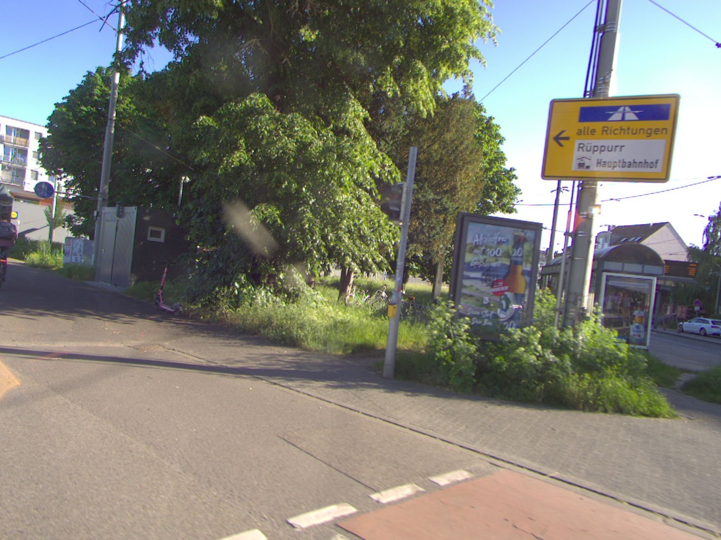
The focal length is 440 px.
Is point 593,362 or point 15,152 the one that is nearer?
point 593,362

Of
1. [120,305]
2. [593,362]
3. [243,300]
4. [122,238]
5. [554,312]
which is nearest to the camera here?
[593,362]

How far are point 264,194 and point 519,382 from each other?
6700mm

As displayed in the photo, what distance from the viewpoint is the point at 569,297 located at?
24.3 feet

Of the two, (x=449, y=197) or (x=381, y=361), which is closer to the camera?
(x=381, y=361)

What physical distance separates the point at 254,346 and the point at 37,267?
15.7m

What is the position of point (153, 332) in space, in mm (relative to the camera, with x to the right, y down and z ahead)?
(-3948, 1155, 8332)

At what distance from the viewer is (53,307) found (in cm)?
929

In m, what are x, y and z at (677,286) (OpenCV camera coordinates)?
(35.53, 1.87, 50.95)

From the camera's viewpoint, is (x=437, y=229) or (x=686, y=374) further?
(x=437, y=229)

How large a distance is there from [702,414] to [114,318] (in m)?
10.3

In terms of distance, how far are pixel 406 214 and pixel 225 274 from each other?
543cm

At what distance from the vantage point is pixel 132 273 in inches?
545

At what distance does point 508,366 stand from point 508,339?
1.30ft

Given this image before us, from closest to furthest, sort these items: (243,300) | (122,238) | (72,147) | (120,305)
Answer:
(243,300)
(120,305)
(122,238)
(72,147)

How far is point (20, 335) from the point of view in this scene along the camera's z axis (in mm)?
6798

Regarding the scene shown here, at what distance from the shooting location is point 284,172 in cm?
926

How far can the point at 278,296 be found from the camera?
11587 mm

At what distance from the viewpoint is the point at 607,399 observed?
6275mm

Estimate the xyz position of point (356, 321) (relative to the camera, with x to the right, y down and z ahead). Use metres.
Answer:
(-0.10, 1.06, 9.47)

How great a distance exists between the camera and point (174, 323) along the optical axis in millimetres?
9263

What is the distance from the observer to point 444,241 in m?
15.5

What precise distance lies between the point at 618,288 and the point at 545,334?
5315 mm
